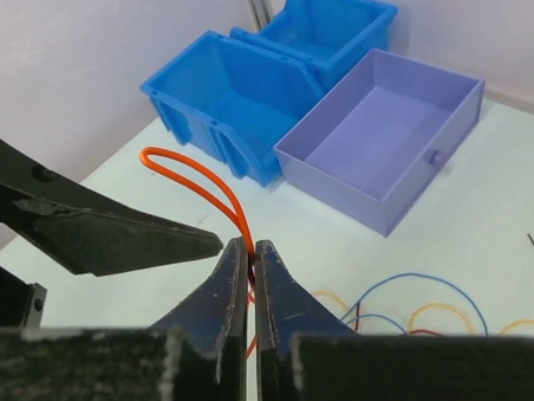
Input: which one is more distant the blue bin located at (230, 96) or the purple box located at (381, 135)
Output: blue bin
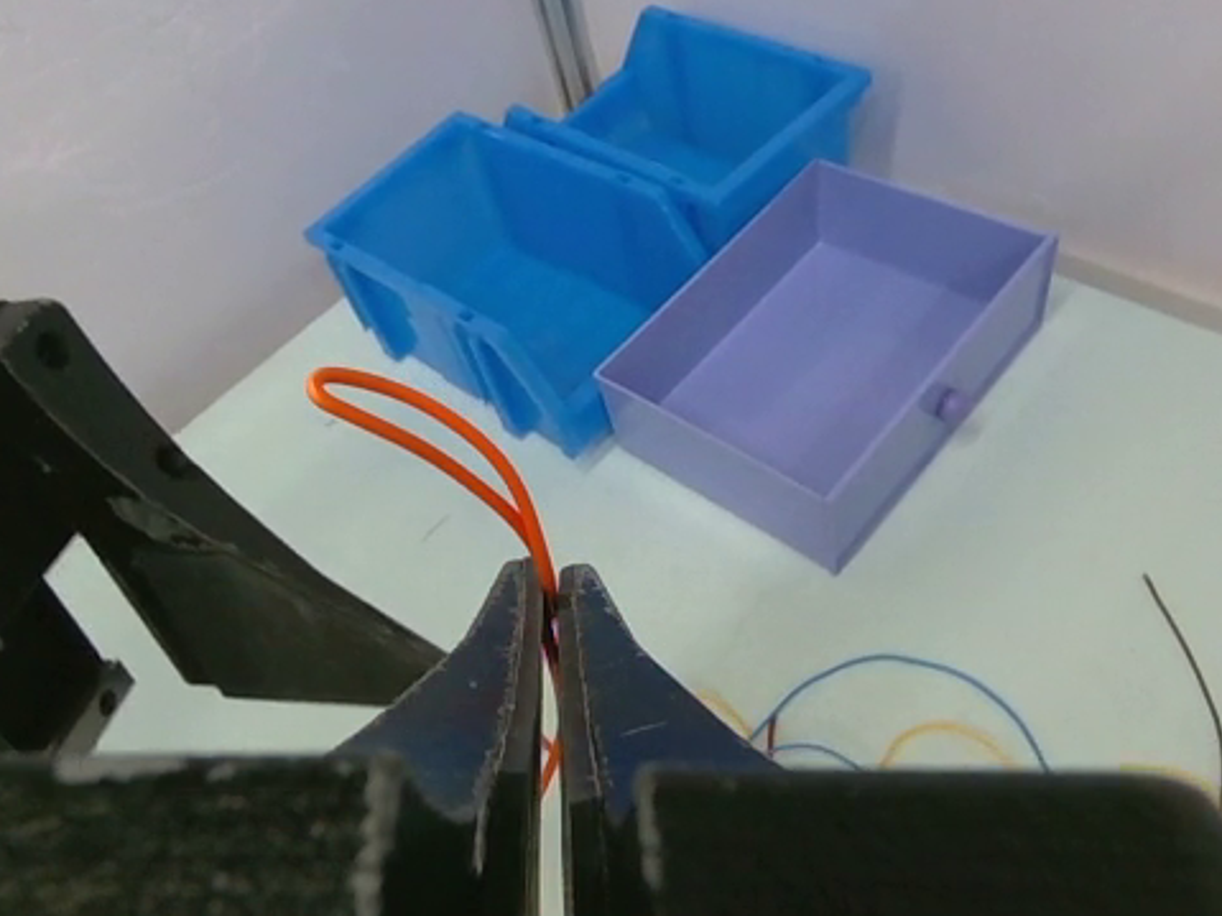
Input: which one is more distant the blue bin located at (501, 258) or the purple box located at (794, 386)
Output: blue bin
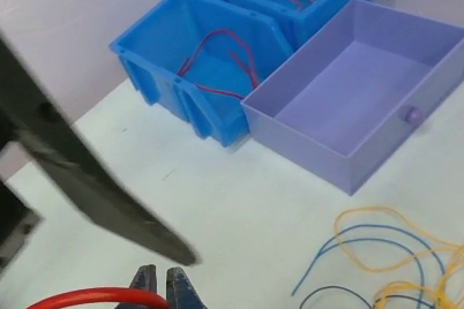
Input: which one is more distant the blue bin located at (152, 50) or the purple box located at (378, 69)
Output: blue bin
